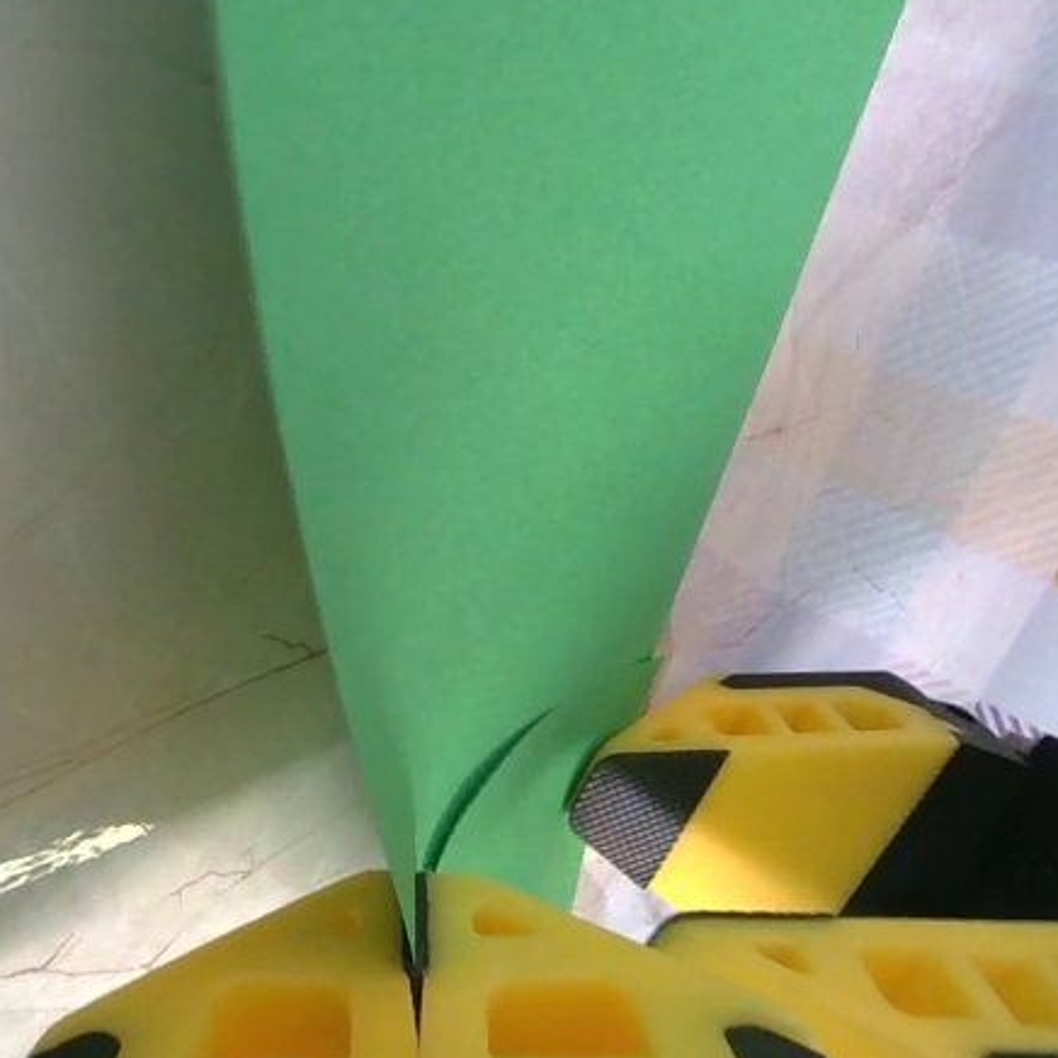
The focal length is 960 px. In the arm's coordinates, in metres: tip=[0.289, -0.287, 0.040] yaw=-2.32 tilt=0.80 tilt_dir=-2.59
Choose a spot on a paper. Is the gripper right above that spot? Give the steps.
Paper: pixel (544, 345)
Where the gripper would land: (273, 799)
Gap right in the image ~ 0.038 m
Gap up in the image ~ 0.043 m
Image right, in the arm's axes = (cos(yaw), sin(yaw)) = (cos(-2.32), sin(-2.32)) = (-0.681, -0.732)
Image up, in the arm's axes = (-sin(yaw), cos(yaw)) = (0.732, -0.681)
Move = gap right * image right + gap up * image up = 0.038 * (-0.681, -0.732) + 0.043 * (0.732, -0.681) = (0.006, -0.057) m
New position = tip + move = (0.289, -0.287) + (0.006, -0.057) = (0.295, -0.344) m
Distance to move = sqrt(0.006**2 + (-0.057)**2) = 0.057 m
Lined up (within 0.02 m)? 0.057 >= 0.02, so no
